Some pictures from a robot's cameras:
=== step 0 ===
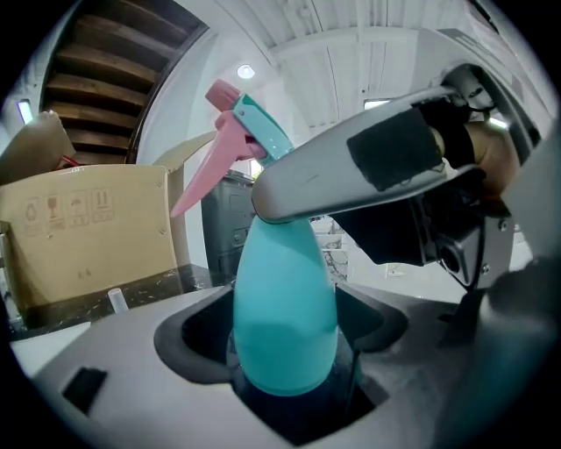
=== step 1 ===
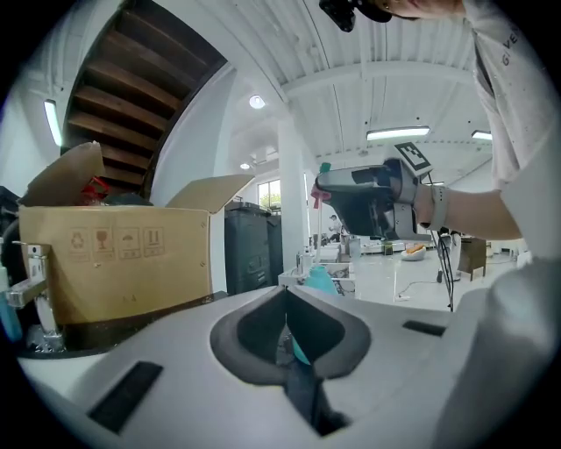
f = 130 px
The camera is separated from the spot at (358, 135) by 209.1 centimeters.
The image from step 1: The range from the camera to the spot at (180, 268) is 30.1 centimeters.
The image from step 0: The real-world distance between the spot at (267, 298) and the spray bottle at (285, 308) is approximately 1.3 centimeters.
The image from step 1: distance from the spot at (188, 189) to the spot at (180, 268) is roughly 56.4 centimeters
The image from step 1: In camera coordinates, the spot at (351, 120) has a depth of 176.5 centimeters.
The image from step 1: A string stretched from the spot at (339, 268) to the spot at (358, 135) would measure 254.4 centimeters.
